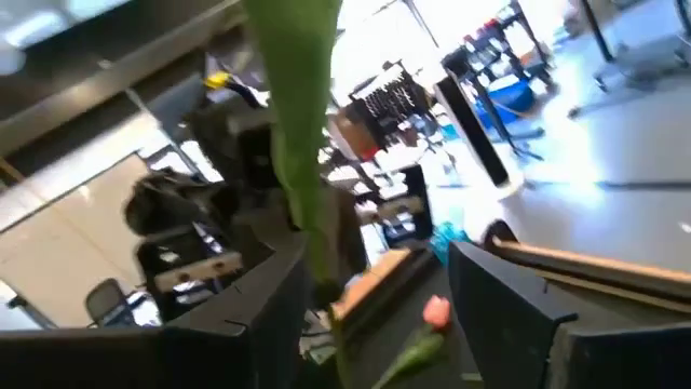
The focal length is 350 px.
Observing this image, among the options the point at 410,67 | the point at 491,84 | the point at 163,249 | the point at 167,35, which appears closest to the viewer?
the point at 163,249

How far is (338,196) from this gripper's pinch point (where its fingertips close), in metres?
0.101

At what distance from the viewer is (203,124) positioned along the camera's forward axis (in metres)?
0.267

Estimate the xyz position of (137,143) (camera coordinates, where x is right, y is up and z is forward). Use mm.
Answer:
(-1906, 455, 3083)

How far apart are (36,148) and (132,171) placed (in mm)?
833

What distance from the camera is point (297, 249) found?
0.310ft

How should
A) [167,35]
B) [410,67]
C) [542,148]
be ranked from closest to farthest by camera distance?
[410,67] < [542,148] < [167,35]

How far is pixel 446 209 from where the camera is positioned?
284.2 centimetres

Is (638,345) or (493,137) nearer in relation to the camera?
(638,345)

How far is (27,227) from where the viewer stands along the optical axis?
8.164 ft

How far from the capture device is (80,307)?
250.6 cm

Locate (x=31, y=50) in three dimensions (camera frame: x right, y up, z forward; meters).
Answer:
(-2.486, 1.115, 2.696)

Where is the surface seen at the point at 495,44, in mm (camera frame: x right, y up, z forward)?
(1389, 1467, 3424)

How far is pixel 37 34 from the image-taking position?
8.657 feet

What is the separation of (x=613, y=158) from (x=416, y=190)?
237.9 centimetres

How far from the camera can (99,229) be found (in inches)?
103.37

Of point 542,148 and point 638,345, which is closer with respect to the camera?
point 638,345

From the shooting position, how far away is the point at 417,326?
1.878ft

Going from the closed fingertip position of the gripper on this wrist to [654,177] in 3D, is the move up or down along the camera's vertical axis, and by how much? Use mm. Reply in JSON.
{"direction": "up", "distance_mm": 103}

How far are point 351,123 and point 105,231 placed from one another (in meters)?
2.031

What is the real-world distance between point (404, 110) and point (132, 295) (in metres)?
2.354

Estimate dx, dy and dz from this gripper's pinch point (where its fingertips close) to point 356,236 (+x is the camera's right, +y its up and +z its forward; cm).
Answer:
(-0.8, -0.6, 10.3)

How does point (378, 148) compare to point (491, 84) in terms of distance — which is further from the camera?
point (491, 84)

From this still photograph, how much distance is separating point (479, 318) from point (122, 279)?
3155 mm

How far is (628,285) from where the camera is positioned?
40.4 centimetres

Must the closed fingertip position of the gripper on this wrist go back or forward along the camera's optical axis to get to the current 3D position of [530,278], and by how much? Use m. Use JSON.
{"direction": "back", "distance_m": 0.031}

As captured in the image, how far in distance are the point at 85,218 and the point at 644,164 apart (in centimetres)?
366.2
